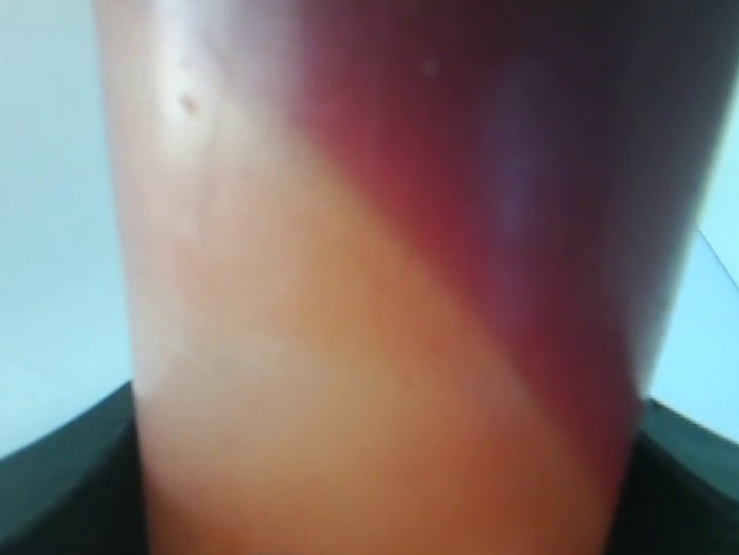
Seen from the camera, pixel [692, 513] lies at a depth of 7.4 cm.
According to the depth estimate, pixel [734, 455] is 8.0 cm from the camera.
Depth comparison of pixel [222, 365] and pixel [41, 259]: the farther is pixel [41, 259].
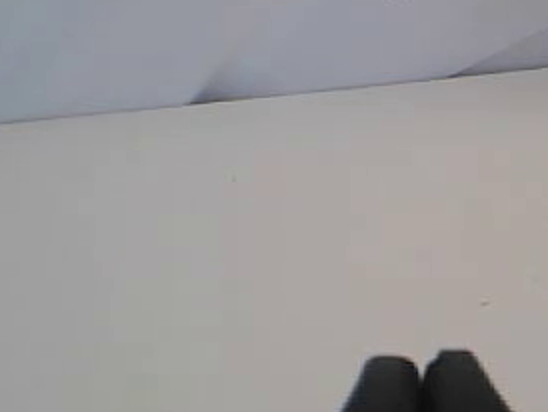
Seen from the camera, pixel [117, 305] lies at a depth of 48.6 cm.
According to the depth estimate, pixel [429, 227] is 50.3 cm from the camera.
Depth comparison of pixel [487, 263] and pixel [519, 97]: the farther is pixel [519, 97].
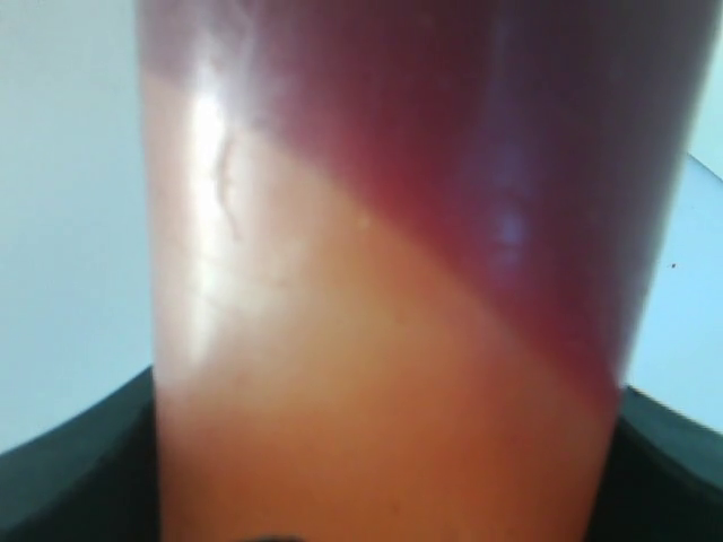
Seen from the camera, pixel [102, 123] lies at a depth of 26.6 cm.
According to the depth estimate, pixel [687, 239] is 32.3 cm from the camera.
